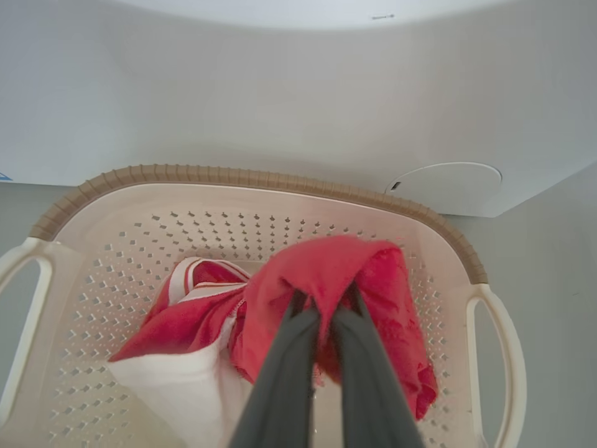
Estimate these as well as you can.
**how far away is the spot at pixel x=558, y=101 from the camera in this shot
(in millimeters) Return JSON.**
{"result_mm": 197}

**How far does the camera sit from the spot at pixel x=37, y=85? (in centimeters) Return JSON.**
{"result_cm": 22.5}

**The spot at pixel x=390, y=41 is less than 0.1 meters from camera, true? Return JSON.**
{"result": false}

